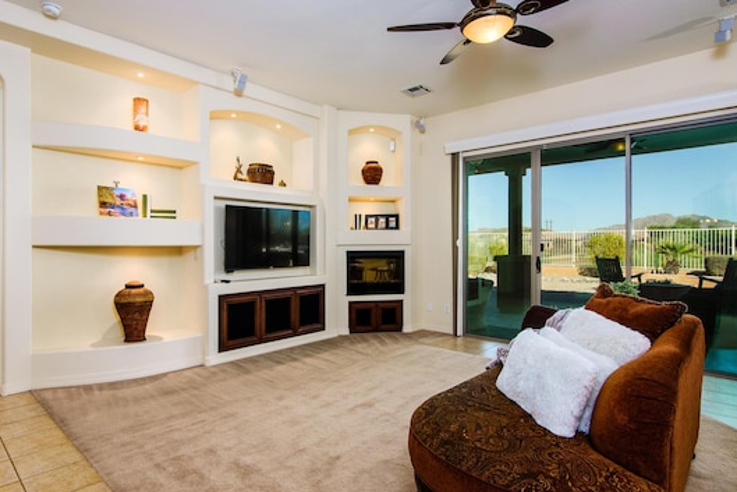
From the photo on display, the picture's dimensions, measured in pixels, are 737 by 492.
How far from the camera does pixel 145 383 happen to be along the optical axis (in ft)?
11.0

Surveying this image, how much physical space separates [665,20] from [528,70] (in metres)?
1.13

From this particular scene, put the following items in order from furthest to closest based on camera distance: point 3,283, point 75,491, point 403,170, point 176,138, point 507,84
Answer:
point 403,170
point 507,84
point 176,138
point 3,283
point 75,491

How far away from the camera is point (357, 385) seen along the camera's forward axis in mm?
3408

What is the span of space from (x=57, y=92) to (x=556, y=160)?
204 inches

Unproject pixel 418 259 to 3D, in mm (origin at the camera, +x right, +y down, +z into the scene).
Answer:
(706, 207, 5890)

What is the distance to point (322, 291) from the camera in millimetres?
5153

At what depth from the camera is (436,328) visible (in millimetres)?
5712

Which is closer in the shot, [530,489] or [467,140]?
[530,489]

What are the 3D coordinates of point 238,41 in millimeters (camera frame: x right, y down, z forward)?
(-1160, -1815, 3544)

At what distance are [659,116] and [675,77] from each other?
400 millimetres

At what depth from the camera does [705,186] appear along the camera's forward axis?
406cm

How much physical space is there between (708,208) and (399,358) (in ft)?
10.7

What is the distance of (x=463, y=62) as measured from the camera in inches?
159

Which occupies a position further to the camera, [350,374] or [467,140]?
[467,140]

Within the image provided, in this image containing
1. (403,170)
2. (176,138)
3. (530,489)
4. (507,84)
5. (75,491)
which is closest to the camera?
(530,489)

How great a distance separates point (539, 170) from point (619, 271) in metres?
1.40

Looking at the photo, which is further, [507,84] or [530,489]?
[507,84]

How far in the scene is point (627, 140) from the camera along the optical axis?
4359mm

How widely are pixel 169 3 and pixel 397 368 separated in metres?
3.61

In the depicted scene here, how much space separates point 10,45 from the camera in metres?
3.08

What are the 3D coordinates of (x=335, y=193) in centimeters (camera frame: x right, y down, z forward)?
(-46, -70, 533)

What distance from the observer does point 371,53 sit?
3.83m
